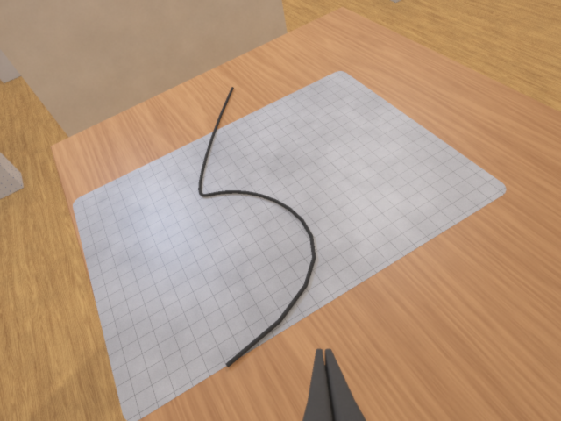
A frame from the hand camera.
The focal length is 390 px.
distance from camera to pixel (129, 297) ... 37 centimeters
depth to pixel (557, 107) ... 142 centimeters
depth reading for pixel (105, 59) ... 75 centimeters
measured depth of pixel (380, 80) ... 51 centimeters
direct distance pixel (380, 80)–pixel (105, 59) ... 54 centimeters
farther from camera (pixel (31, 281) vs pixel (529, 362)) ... pixel (31, 281)
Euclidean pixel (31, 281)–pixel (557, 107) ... 198 centimeters
